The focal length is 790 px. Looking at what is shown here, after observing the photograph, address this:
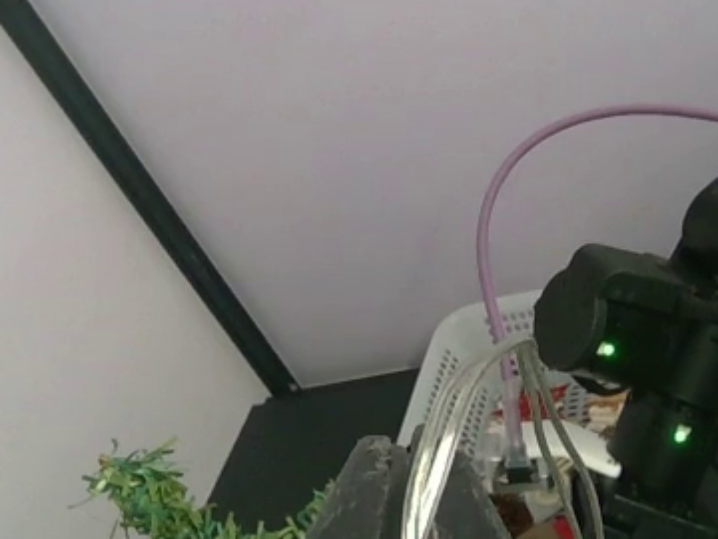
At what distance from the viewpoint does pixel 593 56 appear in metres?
0.757

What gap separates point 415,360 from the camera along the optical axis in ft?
3.608

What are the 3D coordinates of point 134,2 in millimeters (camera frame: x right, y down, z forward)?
(-247, -294, 858)

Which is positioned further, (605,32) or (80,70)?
(80,70)

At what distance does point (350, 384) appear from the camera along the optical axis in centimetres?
107.3

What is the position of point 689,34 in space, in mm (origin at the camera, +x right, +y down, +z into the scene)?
(319, -226, 719)

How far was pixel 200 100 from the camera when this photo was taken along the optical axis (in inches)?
36.10

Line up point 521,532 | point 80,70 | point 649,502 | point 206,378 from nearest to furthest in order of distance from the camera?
point 649,502 → point 521,532 → point 80,70 → point 206,378

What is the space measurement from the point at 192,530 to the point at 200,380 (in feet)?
2.637

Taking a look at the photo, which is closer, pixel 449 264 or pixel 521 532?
pixel 521 532

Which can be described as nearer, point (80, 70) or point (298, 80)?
point (298, 80)

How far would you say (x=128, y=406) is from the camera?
0.945 m

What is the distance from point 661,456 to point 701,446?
0.023m

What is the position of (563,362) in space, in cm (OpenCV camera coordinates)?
(11.0, 4.9, 41.8)

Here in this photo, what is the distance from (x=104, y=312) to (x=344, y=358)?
34.7 cm

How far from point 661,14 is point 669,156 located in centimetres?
15.9

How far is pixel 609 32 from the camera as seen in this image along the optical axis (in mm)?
738

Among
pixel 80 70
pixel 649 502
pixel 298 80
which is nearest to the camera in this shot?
pixel 649 502

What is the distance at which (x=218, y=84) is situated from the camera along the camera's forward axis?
0.897 meters

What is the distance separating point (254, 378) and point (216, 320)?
0.109m

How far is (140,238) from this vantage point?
101.1cm

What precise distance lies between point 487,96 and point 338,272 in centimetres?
32.9

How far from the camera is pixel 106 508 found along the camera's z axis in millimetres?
892
